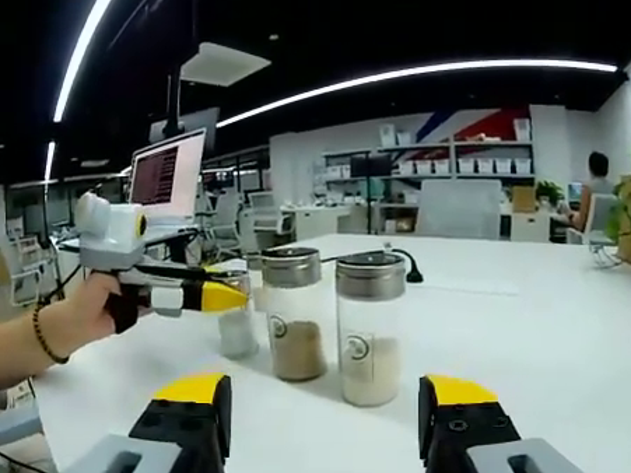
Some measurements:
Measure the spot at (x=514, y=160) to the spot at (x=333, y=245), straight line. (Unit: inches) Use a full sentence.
The 3D distance between the spot at (x=514, y=160) and the spot at (x=333, y=245) comes to 174.8in.
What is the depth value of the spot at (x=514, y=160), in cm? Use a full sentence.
The spot at (x=514, y=160) sits 388.5cm from the camera.
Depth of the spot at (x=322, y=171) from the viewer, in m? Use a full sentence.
Relative to the camera, the spot at (x=322, y=171) sits at a depth of 5.649m.
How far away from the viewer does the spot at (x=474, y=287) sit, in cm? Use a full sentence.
Seen from the camera, the spot at (x=474, y=287) lies at a depth of 48.0cm.
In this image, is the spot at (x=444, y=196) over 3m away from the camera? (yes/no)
No.
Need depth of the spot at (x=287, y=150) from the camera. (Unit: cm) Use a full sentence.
From the viewpoint of this photo, the spot at (x=287, y=150) is 601.2cm away.
